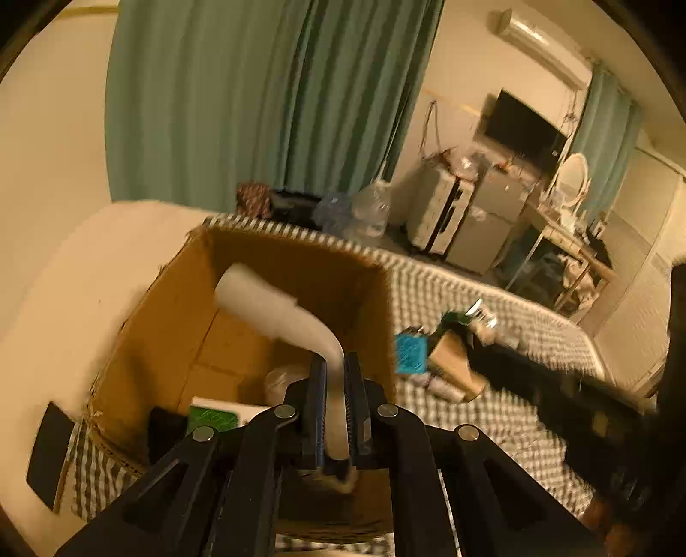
Q: is the point at (229,176) nearer to camera compared to the point at (321,72)
A: yes
Q: Which lies at the greater depth: the point at (412,157) or the point at (277,77)? Use a full sentence.
A: Of the point at (412,157) and the point at (277,77), the one farther from the camera is the point at (412,157).
Q: Which is the closer of the two, the point at (234,135) or the point at (138,412)? Use a full sentence.
A: Of the point at (138,412) and the point at (234,135), the one nearer the lens is the point at (138,412).
Q: Let me know whether the point at (251,210) is farther from the camera than 2 feet.
A: yes
